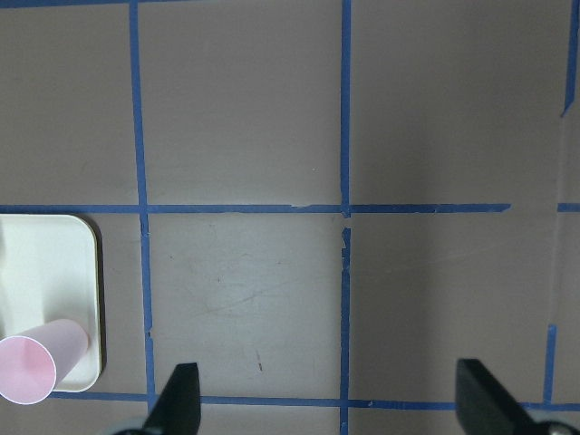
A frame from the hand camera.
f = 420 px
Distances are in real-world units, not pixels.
* **dist pixel (28, 177) to pixel (313, 325):** 15.2 inches
* **depth to pixel (7, 195):** 20.0 inches
* **pixel (313, 325) depth value:** 19.9 inches
